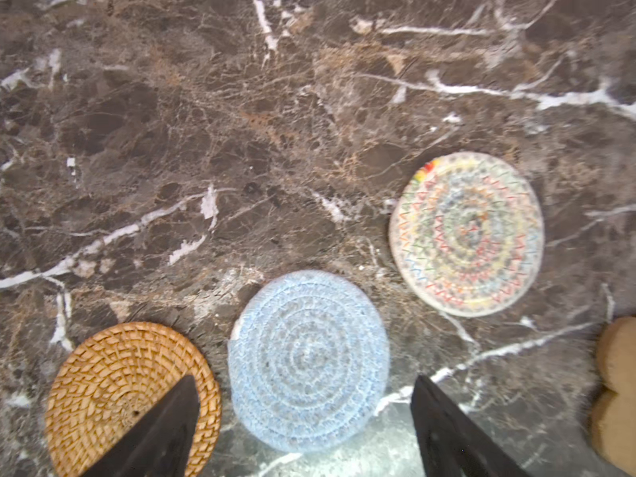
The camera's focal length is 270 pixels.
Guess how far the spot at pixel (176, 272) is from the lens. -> Roughly 0.174 m.
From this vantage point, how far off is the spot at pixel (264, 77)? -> Roughly 0.189 m.
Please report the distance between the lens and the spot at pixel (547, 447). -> Roughly 0.190 m.
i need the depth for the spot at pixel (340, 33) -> Roughly 0.198 m.
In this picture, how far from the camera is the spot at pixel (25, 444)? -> Roughly 0.157 m.
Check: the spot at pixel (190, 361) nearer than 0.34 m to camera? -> Yes.
